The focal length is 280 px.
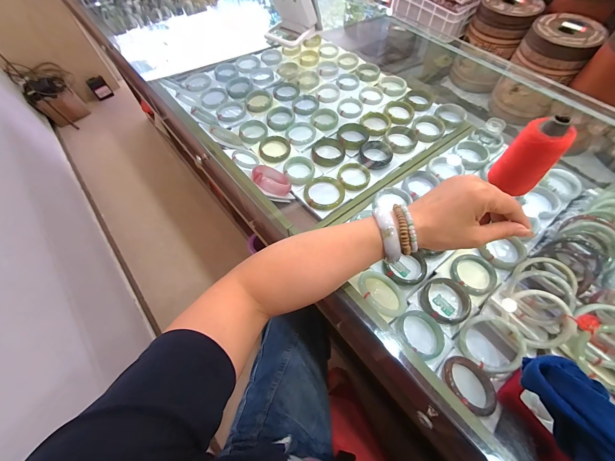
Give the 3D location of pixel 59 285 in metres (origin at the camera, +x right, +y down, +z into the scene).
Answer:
(-0.685, 0.153, 0.765)

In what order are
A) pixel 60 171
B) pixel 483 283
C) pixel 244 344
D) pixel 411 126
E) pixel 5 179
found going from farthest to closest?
pixel 60 171, pixel 5 179, pixel 411 126, pixel 483 283, pixel 244 344

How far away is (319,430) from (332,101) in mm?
729

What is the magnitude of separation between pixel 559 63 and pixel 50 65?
278.5 centimetres

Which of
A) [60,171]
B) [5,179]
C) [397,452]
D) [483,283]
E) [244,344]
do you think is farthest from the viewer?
[60,171]

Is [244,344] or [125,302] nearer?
[244,344]

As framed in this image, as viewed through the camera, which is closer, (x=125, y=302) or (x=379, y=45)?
(x=125, y=302)

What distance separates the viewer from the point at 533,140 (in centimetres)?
33.8

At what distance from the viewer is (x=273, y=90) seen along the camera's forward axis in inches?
27.74

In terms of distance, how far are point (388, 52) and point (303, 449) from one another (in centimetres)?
217.8

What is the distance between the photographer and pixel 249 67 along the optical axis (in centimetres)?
77.1

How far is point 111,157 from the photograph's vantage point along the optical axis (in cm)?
169.6

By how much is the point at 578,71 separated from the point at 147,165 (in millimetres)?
2229

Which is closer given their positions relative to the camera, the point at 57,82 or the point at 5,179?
the point at 5,179

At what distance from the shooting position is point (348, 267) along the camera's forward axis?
1.038ft

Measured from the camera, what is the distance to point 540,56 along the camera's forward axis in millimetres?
1206

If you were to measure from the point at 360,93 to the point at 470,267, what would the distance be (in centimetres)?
49.6

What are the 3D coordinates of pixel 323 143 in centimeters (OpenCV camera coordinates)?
(3.4, -18.7, 59.8)

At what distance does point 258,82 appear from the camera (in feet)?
2.349

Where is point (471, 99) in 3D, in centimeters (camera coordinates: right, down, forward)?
(93.9, -74.9, 158.8)

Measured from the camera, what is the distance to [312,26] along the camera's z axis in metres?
0.636

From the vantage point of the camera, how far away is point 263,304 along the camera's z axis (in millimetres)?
323

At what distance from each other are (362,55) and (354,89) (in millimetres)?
1703
